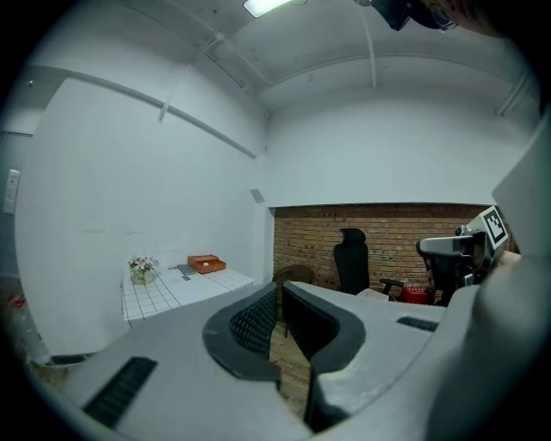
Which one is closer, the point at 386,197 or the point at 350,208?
the point at 386,197

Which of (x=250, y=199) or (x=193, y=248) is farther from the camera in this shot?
(x=250, y=199)

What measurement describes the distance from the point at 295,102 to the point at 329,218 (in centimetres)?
201.4

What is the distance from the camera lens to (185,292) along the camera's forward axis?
0.606 meters

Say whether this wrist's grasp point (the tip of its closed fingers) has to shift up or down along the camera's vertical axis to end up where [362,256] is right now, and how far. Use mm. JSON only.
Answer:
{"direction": "down", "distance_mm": 327}

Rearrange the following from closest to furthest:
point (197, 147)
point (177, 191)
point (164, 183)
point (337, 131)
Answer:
point (164, 183) → point (177, 191) → point (197, 147) → point (337, 131)

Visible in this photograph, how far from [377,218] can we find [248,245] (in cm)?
164.0

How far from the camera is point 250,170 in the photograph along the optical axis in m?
1.766

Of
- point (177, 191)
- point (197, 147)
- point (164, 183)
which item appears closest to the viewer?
point (164, 183)

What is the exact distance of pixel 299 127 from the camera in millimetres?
1671

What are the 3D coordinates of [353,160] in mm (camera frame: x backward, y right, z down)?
(-1290, 878, -682)

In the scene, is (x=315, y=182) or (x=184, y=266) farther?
(x=315, y=182)

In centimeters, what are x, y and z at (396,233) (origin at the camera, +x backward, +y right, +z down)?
(-112.7, 131.4, 15.3)

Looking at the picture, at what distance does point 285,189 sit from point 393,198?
50.15 inches

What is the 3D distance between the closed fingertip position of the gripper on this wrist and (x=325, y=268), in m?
1.622

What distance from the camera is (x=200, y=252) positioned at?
1.158 m

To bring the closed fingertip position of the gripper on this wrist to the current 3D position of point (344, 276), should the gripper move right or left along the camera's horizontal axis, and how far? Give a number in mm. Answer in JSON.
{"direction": "right", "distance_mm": 602}

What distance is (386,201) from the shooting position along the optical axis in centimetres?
110.3

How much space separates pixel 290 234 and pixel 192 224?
4.020ft

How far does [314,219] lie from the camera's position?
1641 millimetres

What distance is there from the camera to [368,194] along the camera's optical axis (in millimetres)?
1200

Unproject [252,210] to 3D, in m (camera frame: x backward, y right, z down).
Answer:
(-1.817, -0.341, -0.133)

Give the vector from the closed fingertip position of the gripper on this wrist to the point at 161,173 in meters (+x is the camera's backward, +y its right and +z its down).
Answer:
(-0.731, -0.971, -0.442)

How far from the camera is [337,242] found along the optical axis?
4.812 feet

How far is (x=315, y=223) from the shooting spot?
64.28 inches

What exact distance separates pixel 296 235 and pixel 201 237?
46.28 inches

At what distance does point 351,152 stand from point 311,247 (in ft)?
4.160
